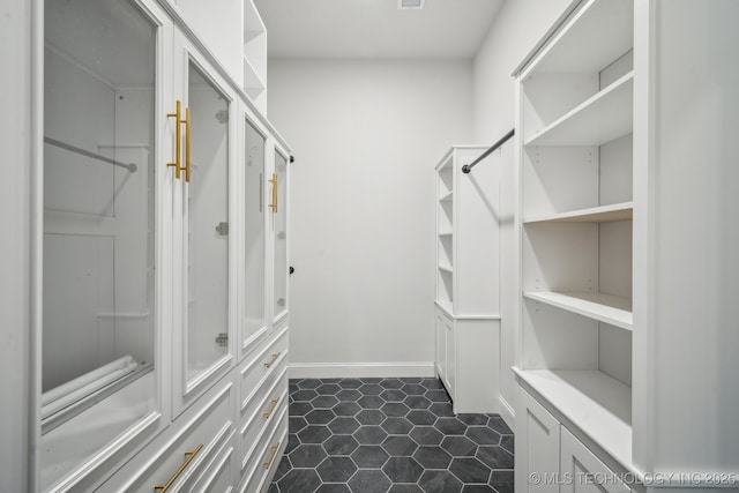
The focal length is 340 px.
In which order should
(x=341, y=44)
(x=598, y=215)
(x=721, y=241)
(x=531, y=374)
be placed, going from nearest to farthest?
(x=721, y=241) → (x=598, y=215) → (x=531, y=374) → (x=341, y=44)

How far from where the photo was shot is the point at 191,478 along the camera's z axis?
0.97m

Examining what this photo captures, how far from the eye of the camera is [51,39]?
2.36 feet

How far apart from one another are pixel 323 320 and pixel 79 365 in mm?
2332

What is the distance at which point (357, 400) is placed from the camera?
2.65 m

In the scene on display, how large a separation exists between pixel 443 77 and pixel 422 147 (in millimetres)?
671

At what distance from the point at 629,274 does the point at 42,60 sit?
1.66m

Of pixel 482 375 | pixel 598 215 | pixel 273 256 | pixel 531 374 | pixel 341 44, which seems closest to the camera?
pixel 598 215

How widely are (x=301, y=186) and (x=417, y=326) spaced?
5.56ft

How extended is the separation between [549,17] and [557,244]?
1328 millimetres

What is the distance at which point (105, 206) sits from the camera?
0.90 meters

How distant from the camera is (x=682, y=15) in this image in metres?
0.76

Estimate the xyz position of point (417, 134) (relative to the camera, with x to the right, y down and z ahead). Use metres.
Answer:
(0.45, -1.04, 3.13)

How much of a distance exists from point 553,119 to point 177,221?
1.42 m

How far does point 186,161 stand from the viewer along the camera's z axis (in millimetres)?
922

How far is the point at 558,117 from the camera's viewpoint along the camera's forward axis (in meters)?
1.36

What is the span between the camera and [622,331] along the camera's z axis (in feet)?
4.12

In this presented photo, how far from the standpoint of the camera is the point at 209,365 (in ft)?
3.65

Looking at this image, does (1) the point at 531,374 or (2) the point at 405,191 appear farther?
(2) the point at 405,191

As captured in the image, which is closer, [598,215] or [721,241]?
[721,241]

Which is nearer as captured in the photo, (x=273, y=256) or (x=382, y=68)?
(x=273, y=256)

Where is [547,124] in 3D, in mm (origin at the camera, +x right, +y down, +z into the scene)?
(726, -498, 1364)

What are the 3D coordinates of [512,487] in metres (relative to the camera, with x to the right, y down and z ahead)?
(0.72, 1.21, 1.68)
